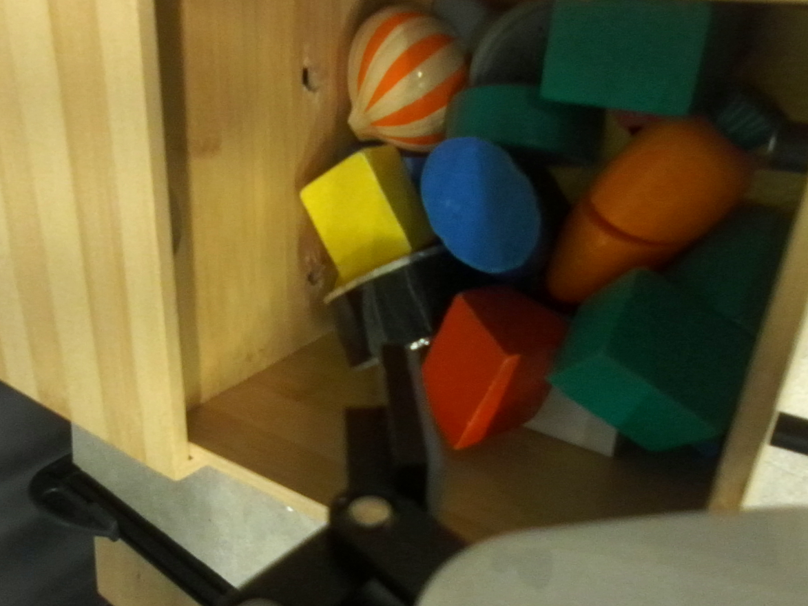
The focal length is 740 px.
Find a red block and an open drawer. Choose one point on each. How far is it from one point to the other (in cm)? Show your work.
Red block: pixel (486, 370), depth ≈ 22.3 cm
Open drawer: pixel (806, 273), depth ≈ 13.4 cm
Offset in the image plane ≈ 4.6 cm
Depth offset = 22.3 − 13.4 = 8.9 cm
Distance = √(offset in the image plane² + depth offset²) = √(4.6² + 8.9²) = 10.0 cm
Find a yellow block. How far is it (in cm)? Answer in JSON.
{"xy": [366, 213], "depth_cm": 26.2}
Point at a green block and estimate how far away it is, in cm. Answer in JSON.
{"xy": [650, 358], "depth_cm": 20.2}
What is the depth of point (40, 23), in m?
0.211
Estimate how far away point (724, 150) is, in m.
0.206
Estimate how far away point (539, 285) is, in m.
0.249
